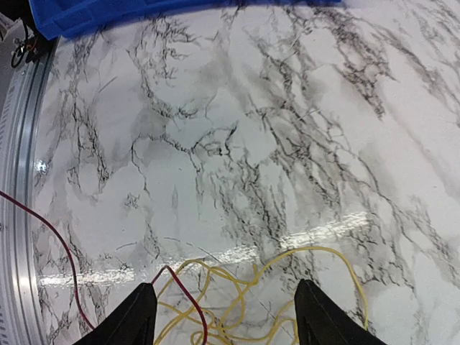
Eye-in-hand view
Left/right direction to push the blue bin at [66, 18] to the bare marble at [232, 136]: right.
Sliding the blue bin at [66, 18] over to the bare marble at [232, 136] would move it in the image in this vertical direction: down.
